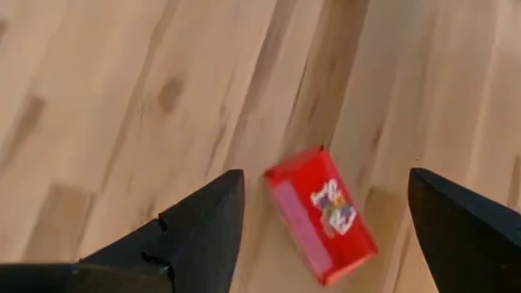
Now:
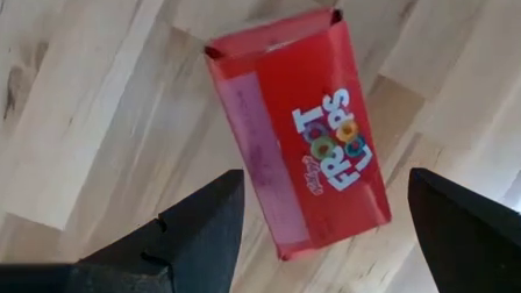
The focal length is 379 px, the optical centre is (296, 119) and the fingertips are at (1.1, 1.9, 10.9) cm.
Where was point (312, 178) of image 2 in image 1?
[327, 228]
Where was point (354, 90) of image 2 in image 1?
[338, 179]
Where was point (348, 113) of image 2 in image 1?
[338, 191]
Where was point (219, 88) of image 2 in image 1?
[273, 191]
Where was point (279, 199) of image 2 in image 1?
[312, 244]
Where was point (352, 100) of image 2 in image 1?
[339, 185]
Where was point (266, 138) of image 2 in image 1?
[300, 211]
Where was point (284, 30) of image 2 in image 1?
[299, 158]
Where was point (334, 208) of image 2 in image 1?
[342, 245]
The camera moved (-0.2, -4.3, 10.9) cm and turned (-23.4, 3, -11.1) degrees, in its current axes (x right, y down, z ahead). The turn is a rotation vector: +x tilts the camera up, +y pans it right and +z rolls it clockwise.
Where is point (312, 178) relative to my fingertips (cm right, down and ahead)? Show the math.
Same point in image 1: (327, 228)
Lens distortion: small
Corrected for the turn = (327, 228) rotated by (23.4, -3, 11.1) degrees = (300, 73)
Disparity in y = 73 - 178 = -105 px
Pixels from centre = 73 - 119 = -46 px
Depth = (focal length * move down - pixels from centre * move ahead) / disparity = (379 * (-4.3) - (-46) * 10.9) / (-105) = (-1629.7 - (-501.4)) / (-105) = -1128.3 / (-105) = 10.7 cm
Right of the camera = (x - centre x) * depth / focal length = (312 - 296) * 10.7 / 379 = 0.5 cm
Down from the camera = (y - centre y) * depth / focal length = (178 - 119) * 10.7 / 379 = 1.7 cm
Offset = (right, down, depth) - fingertips = (0.5, 1.7, 10.7) - (1.1, 1.9, 10.9) = (-0.6, -0.2, -0.2) cm
Between the fingers? yes
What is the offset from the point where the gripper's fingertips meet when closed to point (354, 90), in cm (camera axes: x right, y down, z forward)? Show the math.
Same point in image 1: (338, 179)
Lens distortion: small
Corrected for the turn = (338, 179) rotated by (23.4, -3, 11.1) degrees = (321, 28)
Disparity in y = 28 - 90 = -62 px
Pixels from centre = 28 - 119 = -91 px
Depth = (focal length * move down - pixels from centre * move ahead) / disparity = (379 * (-4.3) - (-91) * 10.9) / (-62) = (-1629.7 - (-991.9)) / (-62) = -637.8 / (-62) = 10.3 cm
Right of the camera = (x - centre x) * depth / focal length = (354 - 296) * 10.3 / 379 = 1.6 cm
Down from the camera = (y - centre y) * depth / focal length = (90 - 119) * 10.3 / 379 = -0.8 cm
Offset = (right, down, depth) - fingertips = (1.6, -0.8, 10.3) - (1.1, 1.9, 10.9) = (0.5, -2.7, -0.6) cm
Between the fingers? no
